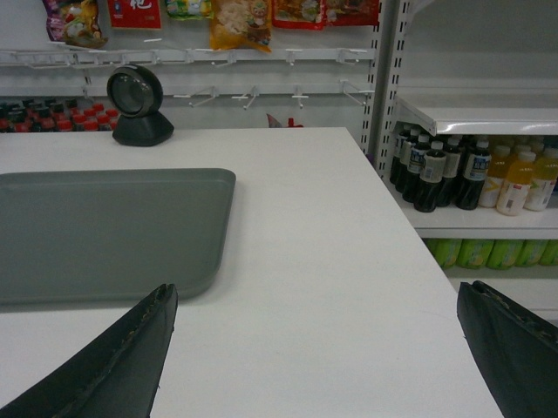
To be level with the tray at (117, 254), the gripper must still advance 8.0 in.
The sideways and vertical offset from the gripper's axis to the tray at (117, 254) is 7.1 in to the left and 5.5 in down.
